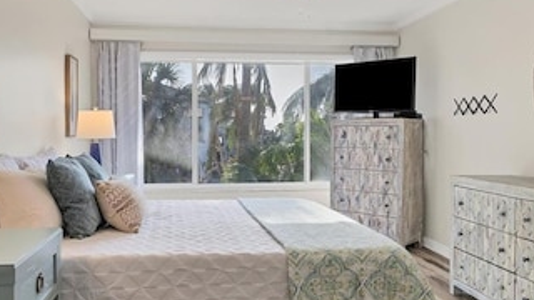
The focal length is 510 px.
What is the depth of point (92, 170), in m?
3.31
